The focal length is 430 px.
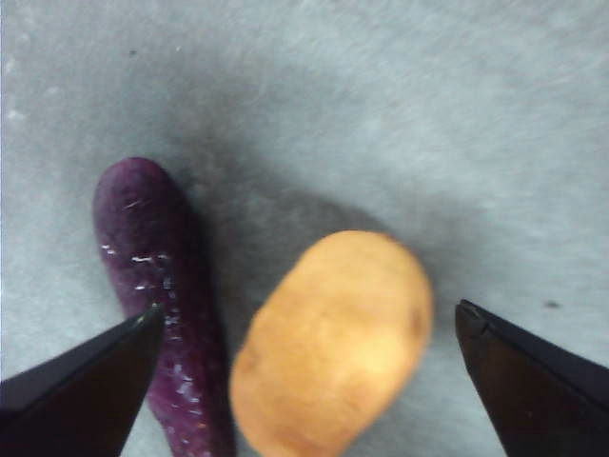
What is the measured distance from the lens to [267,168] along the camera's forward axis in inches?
8.63

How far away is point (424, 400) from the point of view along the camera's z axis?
0.621 feet

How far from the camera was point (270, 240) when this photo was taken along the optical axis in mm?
217

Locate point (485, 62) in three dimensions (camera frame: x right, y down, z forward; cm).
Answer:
(7.6, -7.3, 19.0)

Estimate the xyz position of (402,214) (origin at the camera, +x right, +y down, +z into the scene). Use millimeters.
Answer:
(42, -7, 197)

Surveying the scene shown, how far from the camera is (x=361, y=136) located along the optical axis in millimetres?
205

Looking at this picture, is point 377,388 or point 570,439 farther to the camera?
point 377,388

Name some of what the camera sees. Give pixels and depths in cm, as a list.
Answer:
- potato [333,344]: 14.6 cm
- eggplant [163,287]: 19.4 cm

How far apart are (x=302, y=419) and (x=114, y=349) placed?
7.4 centimetres

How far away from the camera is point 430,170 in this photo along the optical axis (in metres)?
0.195

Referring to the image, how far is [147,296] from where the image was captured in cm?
19.4

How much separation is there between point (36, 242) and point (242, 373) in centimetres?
18.0

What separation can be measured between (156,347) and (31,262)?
0.617 ft

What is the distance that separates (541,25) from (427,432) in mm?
182

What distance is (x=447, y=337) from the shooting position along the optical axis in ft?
0.617

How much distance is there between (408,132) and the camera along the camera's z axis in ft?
0.652

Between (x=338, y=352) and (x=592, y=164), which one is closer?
(x=338, y=352)

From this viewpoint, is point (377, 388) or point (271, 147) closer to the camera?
point (377, 388)
